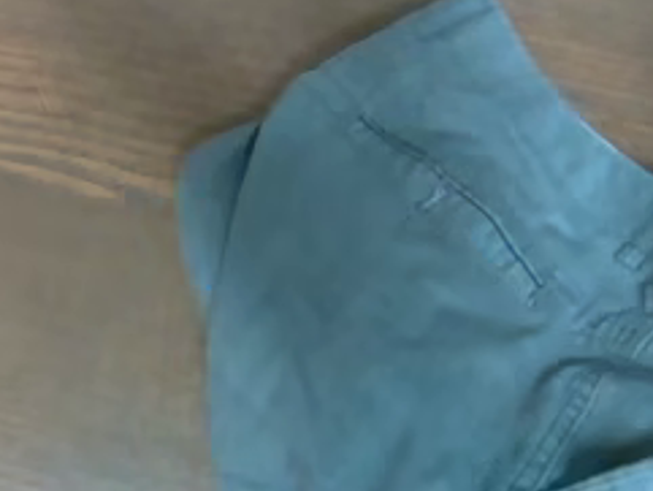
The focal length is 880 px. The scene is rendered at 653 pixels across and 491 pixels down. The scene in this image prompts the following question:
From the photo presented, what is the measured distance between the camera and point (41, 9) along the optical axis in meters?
0.494

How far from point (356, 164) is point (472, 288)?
8.8 cm

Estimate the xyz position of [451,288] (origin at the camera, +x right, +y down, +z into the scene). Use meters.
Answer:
(0.060, 0.022, 0.448)

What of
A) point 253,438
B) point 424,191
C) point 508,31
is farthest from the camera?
point 508,31

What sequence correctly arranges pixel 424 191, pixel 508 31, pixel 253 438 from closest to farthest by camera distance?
1. pixel 253 438
2. pixel 424 191
3. pixel 508 31

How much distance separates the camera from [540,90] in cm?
49.9

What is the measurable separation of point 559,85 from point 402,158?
0.112 metres

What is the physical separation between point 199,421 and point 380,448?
95 millimetres

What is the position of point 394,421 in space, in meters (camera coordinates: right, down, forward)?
(0.030, 0.083, 0.419)

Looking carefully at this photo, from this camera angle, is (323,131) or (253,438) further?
(323,131)

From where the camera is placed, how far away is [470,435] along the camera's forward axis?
415mm

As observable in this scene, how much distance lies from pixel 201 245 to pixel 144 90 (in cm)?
9.8

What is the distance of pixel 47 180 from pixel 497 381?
0.256m

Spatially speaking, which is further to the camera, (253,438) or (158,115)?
(158,115)

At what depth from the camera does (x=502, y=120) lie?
49.3 cm

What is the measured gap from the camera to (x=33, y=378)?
43.9 centimetres

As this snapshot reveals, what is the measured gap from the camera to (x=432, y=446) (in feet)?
1.355

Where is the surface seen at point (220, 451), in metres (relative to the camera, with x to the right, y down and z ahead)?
(-0.054, 0.104, 0.440)

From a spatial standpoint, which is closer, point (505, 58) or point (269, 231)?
point (269, 231)

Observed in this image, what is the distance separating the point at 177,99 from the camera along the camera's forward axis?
48.9cm

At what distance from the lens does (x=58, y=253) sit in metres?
0.458

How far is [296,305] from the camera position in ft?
1.460

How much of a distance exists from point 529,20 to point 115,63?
0.241 metres
